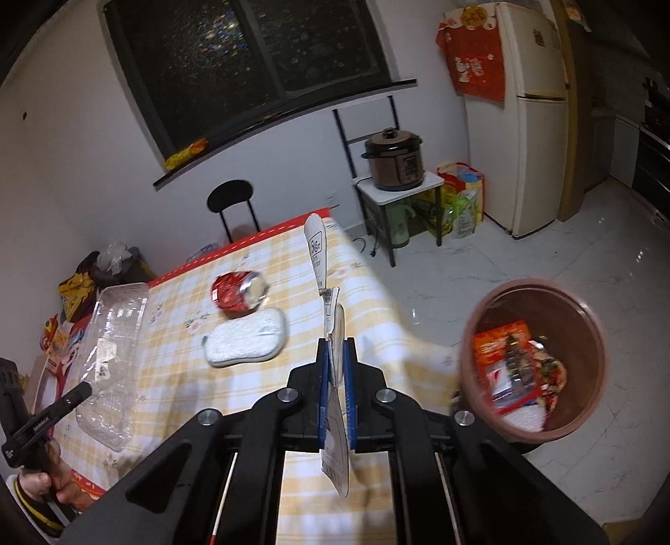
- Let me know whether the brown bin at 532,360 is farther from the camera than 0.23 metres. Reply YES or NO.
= YES.
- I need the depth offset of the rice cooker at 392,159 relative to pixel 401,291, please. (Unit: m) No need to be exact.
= -0.27
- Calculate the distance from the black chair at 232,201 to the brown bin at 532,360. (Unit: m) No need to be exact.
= 1.19
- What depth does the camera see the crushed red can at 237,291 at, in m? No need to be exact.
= 0.45
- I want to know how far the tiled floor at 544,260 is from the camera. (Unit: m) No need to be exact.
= 1.11
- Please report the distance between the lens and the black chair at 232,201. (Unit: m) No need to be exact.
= 1.07
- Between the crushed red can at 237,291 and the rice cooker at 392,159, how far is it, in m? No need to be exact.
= 0.92
